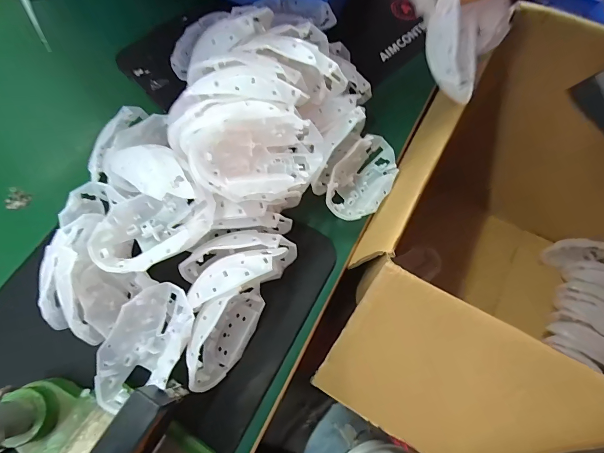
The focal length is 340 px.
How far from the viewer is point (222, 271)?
31.0cm

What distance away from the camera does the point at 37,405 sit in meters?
0.283

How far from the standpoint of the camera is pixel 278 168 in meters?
0.325

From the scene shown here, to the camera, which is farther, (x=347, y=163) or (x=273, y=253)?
(x=347, y=163)

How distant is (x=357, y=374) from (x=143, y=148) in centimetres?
31.9

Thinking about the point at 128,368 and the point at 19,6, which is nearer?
the point at 128,368

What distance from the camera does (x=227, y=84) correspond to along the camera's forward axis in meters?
0.296

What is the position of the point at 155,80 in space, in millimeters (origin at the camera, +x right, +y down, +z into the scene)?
(-212, -210, 479)

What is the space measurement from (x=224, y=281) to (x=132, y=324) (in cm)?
10.3

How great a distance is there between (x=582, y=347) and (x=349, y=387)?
1.674 feet

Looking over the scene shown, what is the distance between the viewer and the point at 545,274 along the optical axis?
2.300 ft

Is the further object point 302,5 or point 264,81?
point 302,5

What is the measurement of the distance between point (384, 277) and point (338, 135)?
0.527ft

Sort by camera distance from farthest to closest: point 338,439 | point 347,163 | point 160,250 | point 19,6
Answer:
point 19,6, point 338,439, point 347,163, point 160,250

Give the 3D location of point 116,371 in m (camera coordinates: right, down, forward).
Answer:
(-0.173, 0.135, 0.309)

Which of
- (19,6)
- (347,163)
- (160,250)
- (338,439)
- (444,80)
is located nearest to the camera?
(160,250)

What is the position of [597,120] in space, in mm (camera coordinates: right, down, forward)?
(257, -92, 314)

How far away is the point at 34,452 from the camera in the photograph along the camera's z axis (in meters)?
0.284

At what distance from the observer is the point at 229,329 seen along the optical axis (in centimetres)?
35.2

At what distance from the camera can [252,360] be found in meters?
0.352

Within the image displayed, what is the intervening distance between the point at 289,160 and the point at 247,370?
0.712 feet

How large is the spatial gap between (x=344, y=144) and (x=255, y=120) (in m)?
0.164

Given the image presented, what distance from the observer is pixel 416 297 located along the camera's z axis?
30.4 cm
